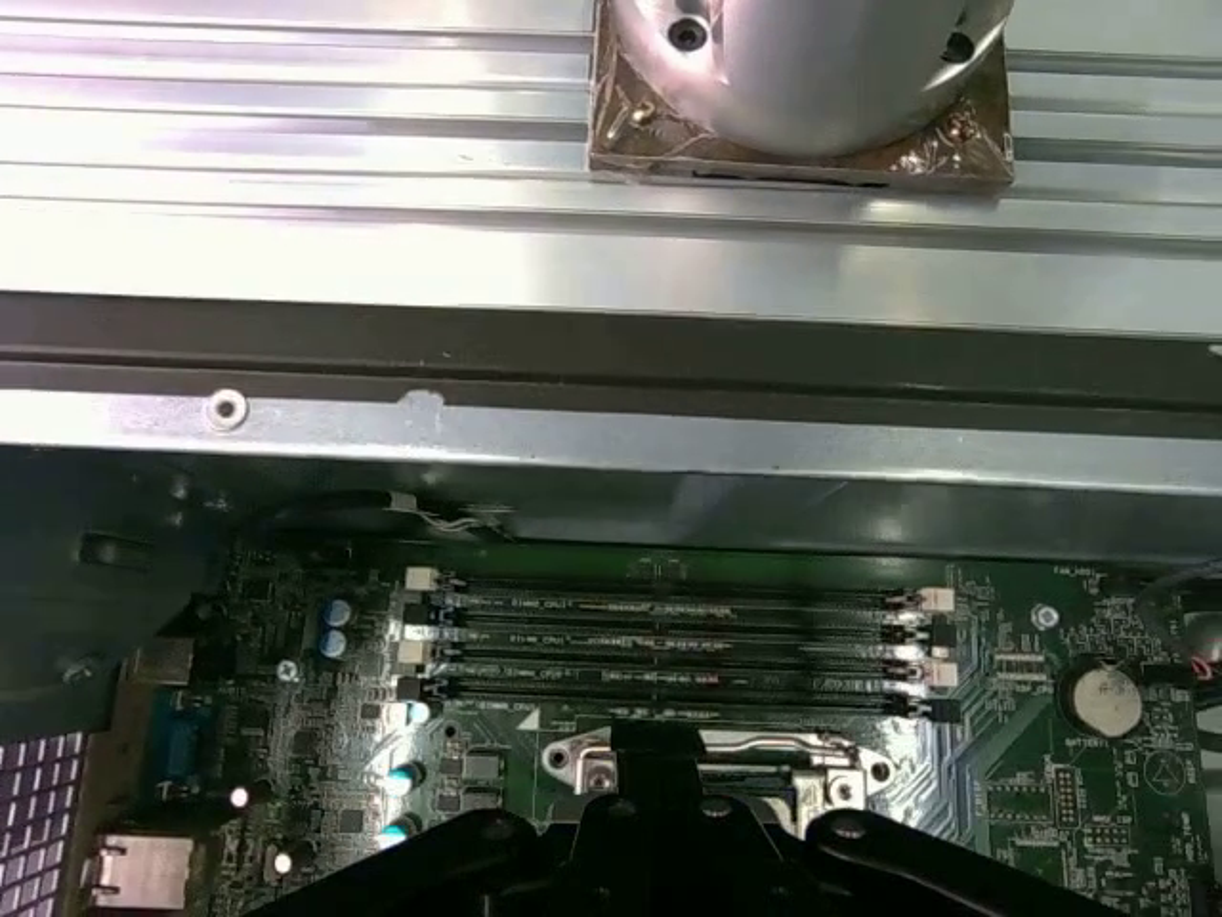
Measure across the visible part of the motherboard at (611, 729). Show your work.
Physical span ≈ 30.9 cm
Edge pixels: (151, 729), (1194, 729)
Span in the image = 1194 − 151 = 1043 px
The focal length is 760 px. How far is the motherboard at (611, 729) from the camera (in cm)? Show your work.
Distance = focal length × physical span / span in the image = 760 × 30.9 / 1043 = 22.5 cm
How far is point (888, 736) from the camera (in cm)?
22.4
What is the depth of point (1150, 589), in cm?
23.3
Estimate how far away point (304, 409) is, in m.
0.089
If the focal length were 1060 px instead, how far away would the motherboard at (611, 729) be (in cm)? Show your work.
Distance = focal length × physical span / span in the image = 1060 × 30.9 / 1043 = 31.4 cm
